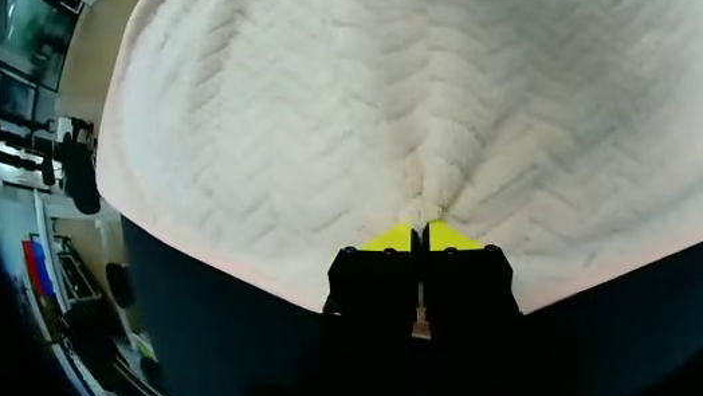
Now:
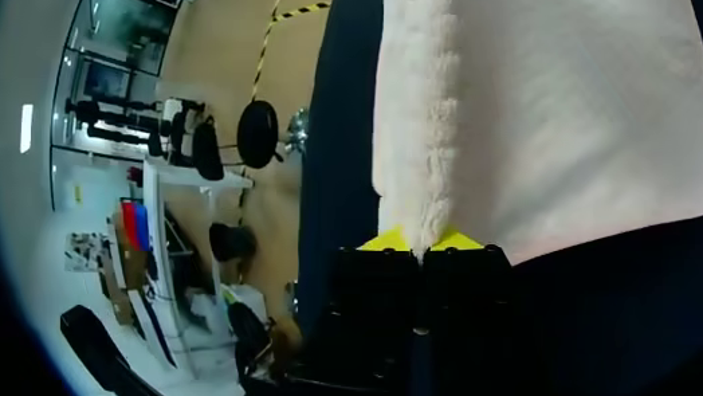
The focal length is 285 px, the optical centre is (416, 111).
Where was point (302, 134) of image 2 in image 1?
hidden
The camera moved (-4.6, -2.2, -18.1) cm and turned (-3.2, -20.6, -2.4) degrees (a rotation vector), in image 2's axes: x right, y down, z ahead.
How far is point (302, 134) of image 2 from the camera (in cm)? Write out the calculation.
Same point in image 1: hidden, so can't triangulate
Depth: about 136.4 cm
